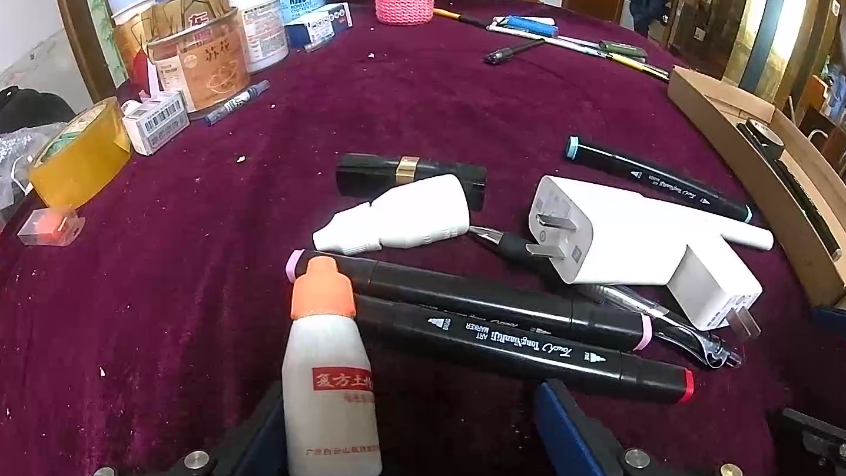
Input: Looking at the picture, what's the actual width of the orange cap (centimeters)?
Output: 1.9 centimeters
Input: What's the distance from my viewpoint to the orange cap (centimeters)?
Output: 11.0 centimeters
